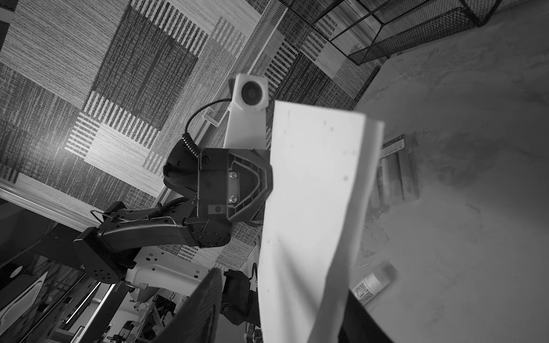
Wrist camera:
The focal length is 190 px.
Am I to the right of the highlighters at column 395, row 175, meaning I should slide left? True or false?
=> False.
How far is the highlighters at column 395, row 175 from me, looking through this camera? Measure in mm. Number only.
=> 358
